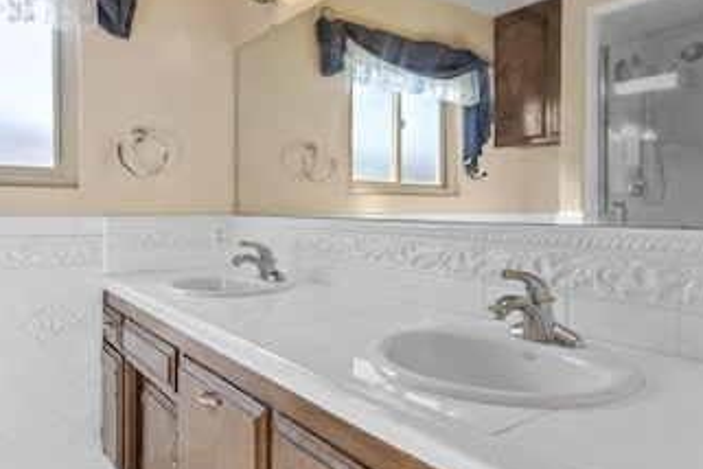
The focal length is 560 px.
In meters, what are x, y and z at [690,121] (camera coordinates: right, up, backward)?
(0.60, 0.20, -0.92)

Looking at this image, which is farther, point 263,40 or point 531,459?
point 263,40

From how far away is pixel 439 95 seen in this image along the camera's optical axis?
1.52 metres

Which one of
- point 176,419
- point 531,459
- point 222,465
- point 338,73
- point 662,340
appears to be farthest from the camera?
point 338,73

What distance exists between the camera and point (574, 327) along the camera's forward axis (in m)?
1.07

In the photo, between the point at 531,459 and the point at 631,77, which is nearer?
the point at 531,459

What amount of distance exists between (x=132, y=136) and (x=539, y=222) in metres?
1.75

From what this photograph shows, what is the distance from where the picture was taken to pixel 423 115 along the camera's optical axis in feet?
5.17

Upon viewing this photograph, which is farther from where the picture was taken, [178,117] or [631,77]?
[178,117]

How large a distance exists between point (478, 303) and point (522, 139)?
40 centimetres

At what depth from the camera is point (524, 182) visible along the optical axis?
1.24m

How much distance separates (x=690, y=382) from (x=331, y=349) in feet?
1.91

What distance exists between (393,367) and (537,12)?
0.86 meters

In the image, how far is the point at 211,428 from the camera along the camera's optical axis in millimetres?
1256

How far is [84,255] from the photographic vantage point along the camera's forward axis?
2231 millimetres

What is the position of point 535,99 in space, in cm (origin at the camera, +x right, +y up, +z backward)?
(42, 31, -121)

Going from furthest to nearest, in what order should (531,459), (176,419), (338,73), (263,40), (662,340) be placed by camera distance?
(263,40) > (338,73) > (176,419) > (662,340) > (531,459)

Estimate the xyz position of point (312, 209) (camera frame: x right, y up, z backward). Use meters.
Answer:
(-0.13, 0.10, -2.05)

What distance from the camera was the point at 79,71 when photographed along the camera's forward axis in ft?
7.20

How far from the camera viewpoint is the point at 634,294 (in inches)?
38.8

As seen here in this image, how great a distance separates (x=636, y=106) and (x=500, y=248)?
416 mm

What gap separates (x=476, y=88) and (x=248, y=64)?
134 cm

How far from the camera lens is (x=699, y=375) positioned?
815mm
